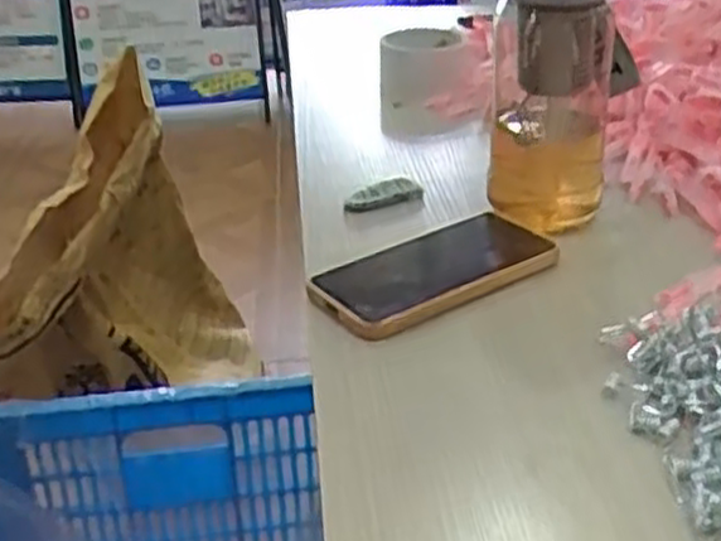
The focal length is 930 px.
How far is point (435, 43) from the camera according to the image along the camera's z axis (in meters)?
0.955

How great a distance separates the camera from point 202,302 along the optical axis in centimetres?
157.9

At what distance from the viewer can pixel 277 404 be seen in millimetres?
1078

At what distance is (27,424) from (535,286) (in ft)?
2.236

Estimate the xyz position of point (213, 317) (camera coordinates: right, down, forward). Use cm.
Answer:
(-24.9, 7.9, 159.4)

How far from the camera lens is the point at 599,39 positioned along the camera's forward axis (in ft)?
1.992

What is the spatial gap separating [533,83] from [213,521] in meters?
0.751

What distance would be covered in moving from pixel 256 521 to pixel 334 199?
596 mm

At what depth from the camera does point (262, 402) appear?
1.073 m

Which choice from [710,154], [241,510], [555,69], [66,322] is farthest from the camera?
[66,322]

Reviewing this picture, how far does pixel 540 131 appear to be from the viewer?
630mm

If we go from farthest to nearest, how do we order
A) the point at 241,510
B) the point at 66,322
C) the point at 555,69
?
the point at 66,322 > the point at 241,510 > the point at 555,69

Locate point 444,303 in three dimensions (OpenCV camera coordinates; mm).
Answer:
(51, 20, 563)

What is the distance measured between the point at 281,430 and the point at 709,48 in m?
0.629

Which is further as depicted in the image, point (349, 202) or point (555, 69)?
point (349, 202)

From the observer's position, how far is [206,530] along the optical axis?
1.153 m

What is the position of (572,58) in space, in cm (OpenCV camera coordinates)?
(13.9, -13.9, 60.0)

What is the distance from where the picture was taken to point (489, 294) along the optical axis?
1.890 ft

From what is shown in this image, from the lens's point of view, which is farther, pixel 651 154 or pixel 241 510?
pixel 241 510

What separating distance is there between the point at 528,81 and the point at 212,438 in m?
0.631

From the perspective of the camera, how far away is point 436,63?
933 millimetres

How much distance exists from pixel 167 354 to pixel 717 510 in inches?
46.29

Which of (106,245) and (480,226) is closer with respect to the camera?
(480,226)
